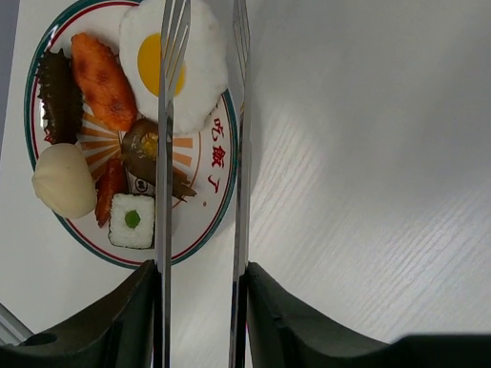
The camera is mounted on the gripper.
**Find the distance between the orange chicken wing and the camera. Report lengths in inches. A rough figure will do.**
10 inches

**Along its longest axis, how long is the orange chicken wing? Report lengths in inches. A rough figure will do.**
3 inches

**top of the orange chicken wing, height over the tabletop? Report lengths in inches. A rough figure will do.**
1 inch

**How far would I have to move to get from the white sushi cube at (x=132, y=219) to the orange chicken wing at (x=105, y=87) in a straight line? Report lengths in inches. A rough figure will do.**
4 inches

